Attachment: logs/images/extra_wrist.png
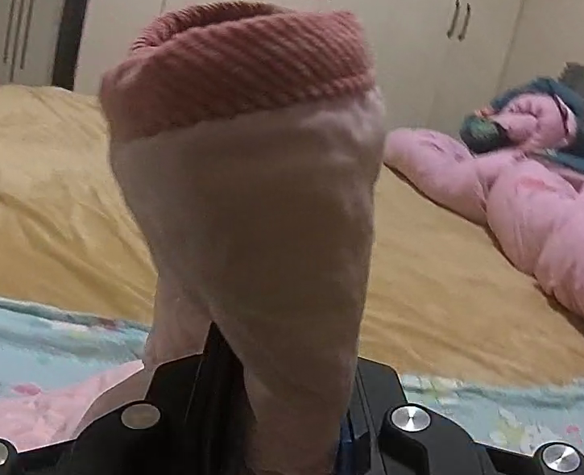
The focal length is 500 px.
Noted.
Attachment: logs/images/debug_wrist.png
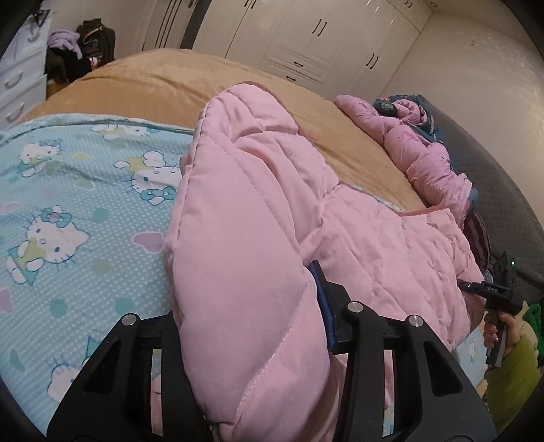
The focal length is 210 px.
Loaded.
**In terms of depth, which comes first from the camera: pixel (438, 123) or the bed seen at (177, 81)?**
bed seen at (177, 81)

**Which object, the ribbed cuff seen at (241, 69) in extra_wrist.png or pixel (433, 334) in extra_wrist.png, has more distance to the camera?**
pixel (433, 334) in extra_wrist.png

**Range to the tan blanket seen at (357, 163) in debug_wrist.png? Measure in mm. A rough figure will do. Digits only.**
670

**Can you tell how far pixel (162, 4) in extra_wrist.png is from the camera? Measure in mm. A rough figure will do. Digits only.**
2262

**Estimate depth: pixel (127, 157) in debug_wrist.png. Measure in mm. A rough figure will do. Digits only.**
254

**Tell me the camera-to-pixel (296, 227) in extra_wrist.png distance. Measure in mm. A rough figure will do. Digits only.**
62

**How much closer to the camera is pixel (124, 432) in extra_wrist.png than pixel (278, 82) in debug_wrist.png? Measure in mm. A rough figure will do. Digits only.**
1047

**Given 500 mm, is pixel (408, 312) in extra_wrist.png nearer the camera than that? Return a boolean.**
False

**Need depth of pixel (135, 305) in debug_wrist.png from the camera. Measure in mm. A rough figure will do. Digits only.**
154

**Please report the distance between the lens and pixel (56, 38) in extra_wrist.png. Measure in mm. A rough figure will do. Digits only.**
2403

